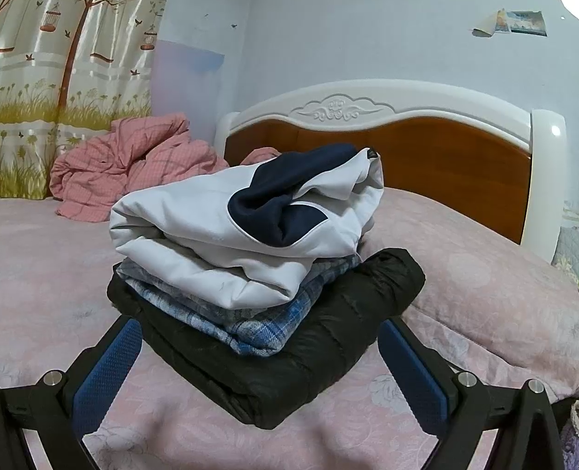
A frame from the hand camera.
From the lens, the blue plaid shirt at (261, 321) is about 21.2 cm away.
From the lens, the wooden headboard at (399, 155) is about 74.8 cm away.
From the lens, the spot at (62, 111) is about 81.6 cm away.
From the lens, the pink pillow at (492, 293) is about 26.4 cm away.
From the lens, the black padded jacket at (307, 358) is about 21.2 cm away.
From the lens, the spot at (398, 459) is about 15.3 cm away.
